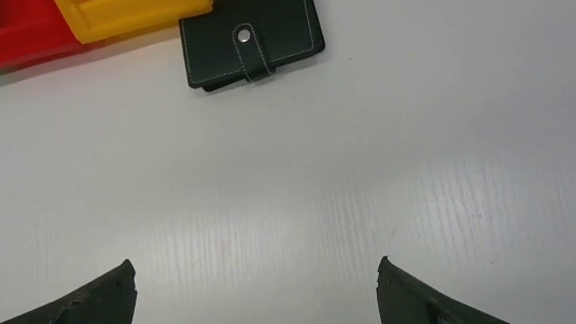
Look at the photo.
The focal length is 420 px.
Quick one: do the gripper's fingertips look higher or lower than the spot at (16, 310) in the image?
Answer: Higher.
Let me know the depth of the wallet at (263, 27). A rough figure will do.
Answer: 13in.
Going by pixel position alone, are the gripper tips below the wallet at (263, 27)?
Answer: Yes.
